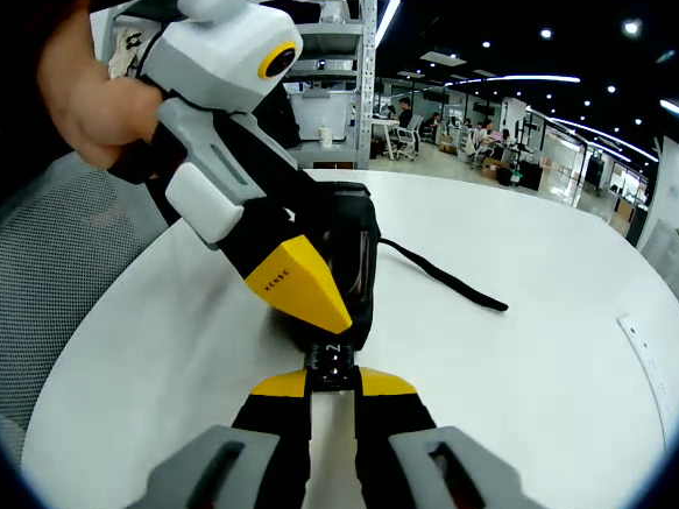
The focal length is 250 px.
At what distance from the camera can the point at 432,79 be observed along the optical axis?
4.621 meters

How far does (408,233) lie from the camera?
11.17 inches

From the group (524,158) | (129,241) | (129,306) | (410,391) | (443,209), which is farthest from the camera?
(524,158)

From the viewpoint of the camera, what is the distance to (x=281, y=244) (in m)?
0.093

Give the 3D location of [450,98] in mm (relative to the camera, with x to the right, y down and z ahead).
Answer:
(2735, -3828, 4721)

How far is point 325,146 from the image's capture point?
1.007 meters

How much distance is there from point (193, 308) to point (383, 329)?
0.148m

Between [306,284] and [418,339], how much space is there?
0.101 meters

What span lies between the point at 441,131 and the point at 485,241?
232.46 inches

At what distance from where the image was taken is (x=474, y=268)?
229 mm

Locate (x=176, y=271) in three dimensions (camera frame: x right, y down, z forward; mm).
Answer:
(-161, 17, 204)

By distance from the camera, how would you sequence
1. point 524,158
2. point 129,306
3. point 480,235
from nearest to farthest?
point 129,306
point 480,235
point 524,158

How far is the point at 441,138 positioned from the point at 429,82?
62.28 inches

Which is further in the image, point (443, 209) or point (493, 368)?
point (443, 209)

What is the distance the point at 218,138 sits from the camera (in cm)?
10.1

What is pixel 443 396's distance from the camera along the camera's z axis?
12.0 cm

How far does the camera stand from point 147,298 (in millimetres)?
170

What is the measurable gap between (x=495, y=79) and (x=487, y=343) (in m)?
6.853

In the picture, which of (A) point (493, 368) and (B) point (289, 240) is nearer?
(B) point (289, 240)

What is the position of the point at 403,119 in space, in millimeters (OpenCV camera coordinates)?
(1252, -2619, 4157)

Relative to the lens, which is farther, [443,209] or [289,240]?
[443,209]

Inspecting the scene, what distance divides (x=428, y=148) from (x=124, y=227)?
18.976 ft

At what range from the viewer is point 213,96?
90 mm
